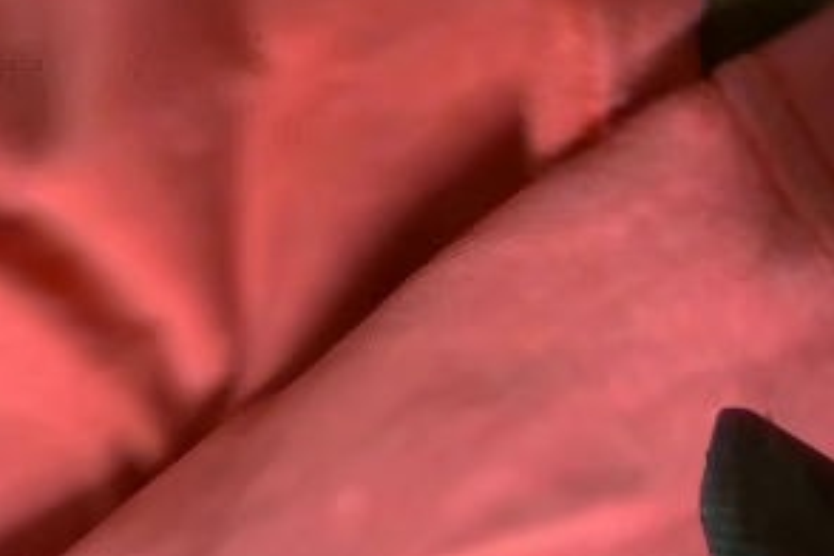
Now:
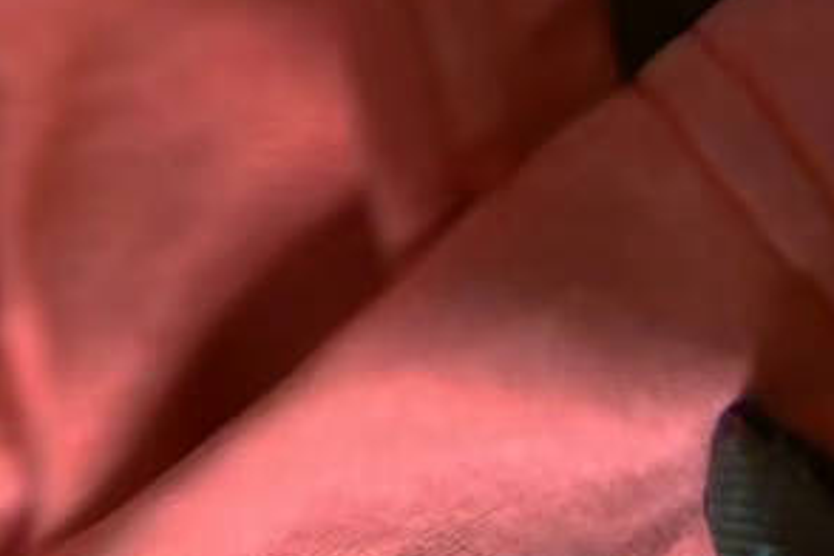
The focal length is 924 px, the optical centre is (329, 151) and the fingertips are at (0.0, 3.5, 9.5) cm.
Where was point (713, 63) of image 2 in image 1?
[765, 74]
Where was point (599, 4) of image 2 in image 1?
[693, 37]
